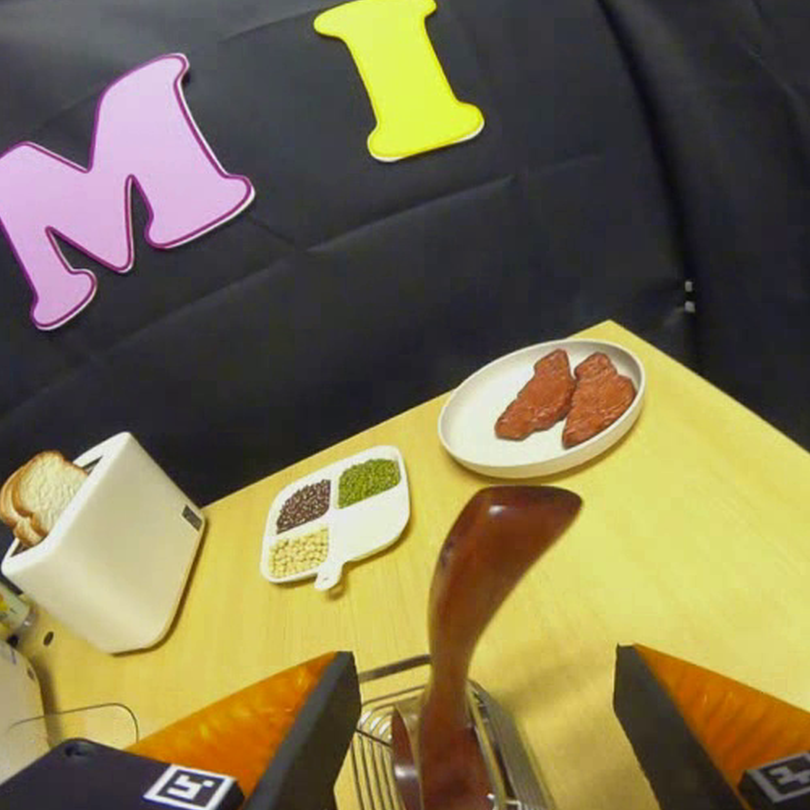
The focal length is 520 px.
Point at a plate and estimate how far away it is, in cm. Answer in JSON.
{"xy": [501, 457], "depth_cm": 45.2}
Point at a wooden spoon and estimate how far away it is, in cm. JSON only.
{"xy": [444, 781], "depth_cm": 15.0}
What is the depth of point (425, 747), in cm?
16.1
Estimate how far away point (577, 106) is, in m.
0.615
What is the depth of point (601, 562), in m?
0.329
